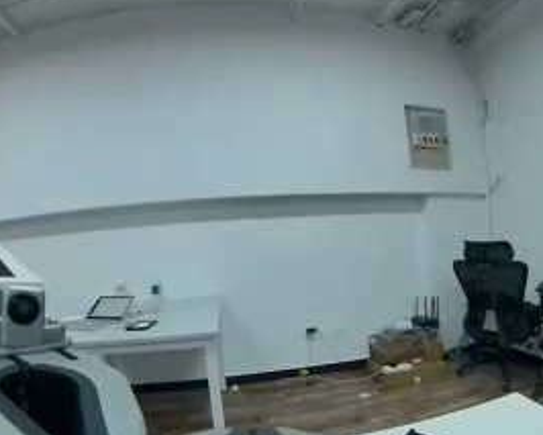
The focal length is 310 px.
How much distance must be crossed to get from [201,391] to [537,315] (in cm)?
237.4

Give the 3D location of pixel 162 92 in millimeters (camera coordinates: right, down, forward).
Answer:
(-728, -868, 1999)

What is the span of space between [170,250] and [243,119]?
1.02 metres

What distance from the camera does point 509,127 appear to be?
212.9 centimetres

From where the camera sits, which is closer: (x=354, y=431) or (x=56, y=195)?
(x=354, y=431)

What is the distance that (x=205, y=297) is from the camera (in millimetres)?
1995

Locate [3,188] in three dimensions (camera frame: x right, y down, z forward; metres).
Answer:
(-1.880, -0.279, 1.750)

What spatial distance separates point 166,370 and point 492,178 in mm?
3019

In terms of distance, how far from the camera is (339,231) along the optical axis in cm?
222.5

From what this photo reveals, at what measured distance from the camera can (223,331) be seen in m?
2.02

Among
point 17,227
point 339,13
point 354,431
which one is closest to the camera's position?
point 354,431

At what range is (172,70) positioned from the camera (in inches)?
79.62

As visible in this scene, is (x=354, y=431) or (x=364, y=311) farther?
(x=364, y=311)

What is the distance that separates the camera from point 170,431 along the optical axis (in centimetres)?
140.1

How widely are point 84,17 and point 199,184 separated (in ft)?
5.28

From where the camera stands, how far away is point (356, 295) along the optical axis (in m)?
2.21

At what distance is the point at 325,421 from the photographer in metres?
1.50

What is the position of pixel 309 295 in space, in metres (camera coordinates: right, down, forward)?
(0.277, 0.553, 2.147)

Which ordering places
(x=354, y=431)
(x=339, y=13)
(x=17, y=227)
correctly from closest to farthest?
(x=354, y=431) < (x=17, y=227) < (x=339, y=13)

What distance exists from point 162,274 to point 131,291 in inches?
9.75

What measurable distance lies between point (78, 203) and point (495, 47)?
339.0cm

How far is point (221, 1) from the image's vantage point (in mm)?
2087

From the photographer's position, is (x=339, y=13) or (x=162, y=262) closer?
(x=162, y=262)
